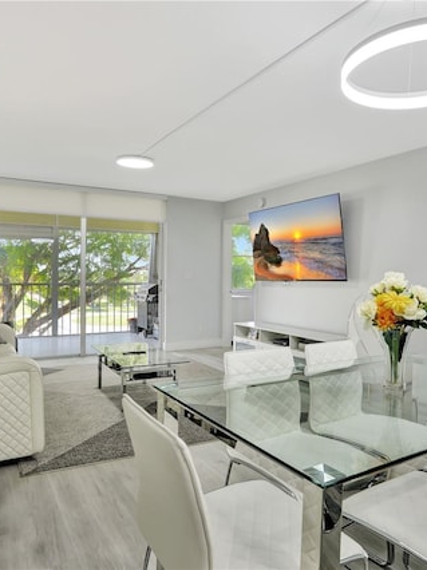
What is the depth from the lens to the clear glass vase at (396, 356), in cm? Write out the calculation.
Opposite edges: (396, 329), (401, 391)
Physical span across the line of sight ≈ 29.4 cm
Span in the image = √((401 - 396)² + (391 - 329)²) = 62 px
Focal length ≈ 420 px
Depth = focal length × physical span / span in the image = 420 × 29.4 / 62 = 199.2 cm
